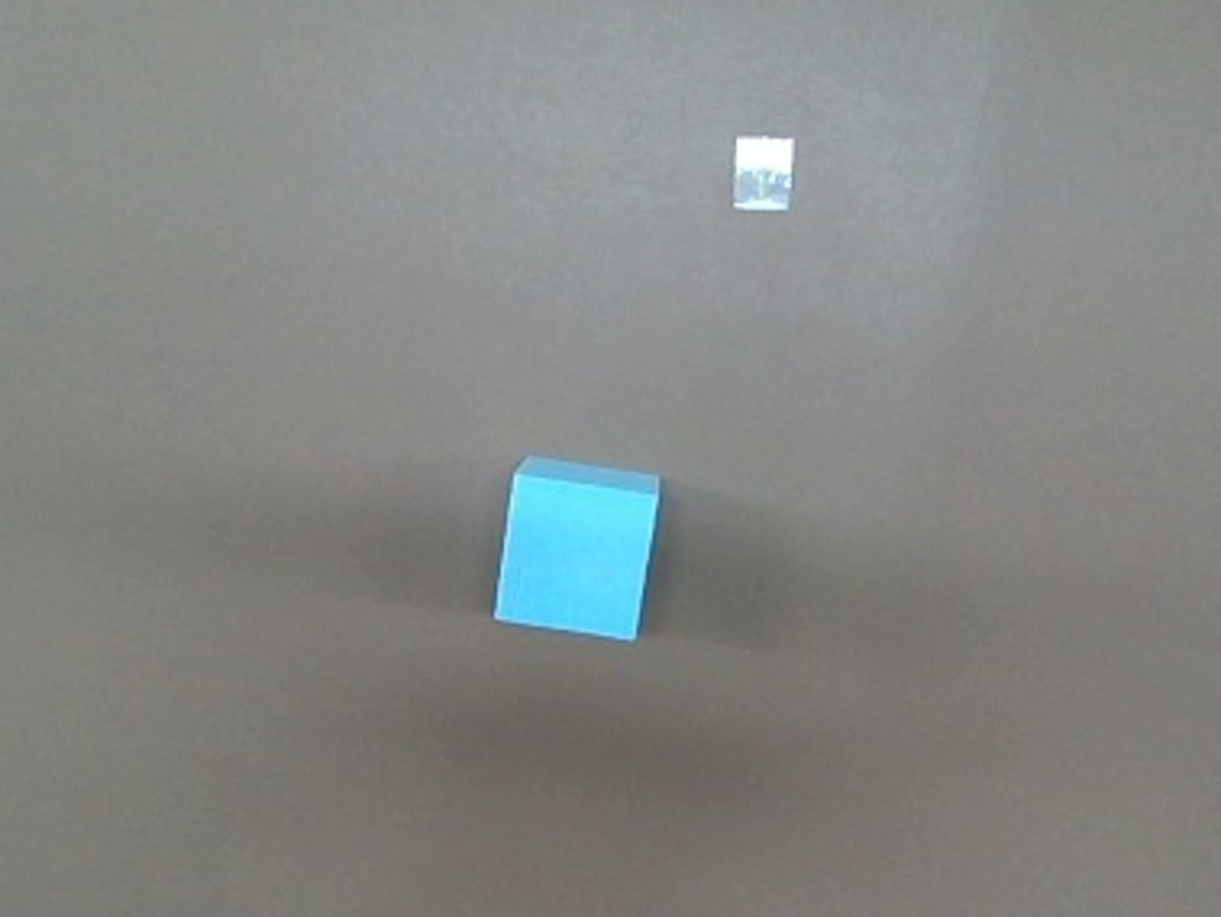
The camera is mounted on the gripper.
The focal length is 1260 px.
the light blue block at (579, 550) camera depth:
20.4 in
the light blue block at (579, 550) real width:
2.5 in
